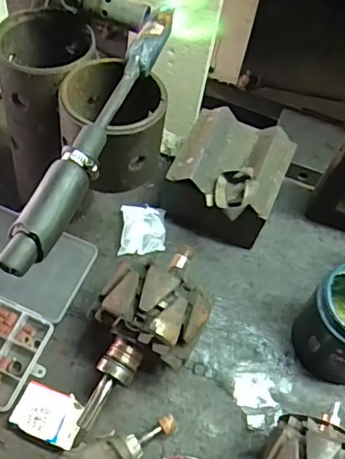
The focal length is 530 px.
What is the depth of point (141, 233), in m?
0.608
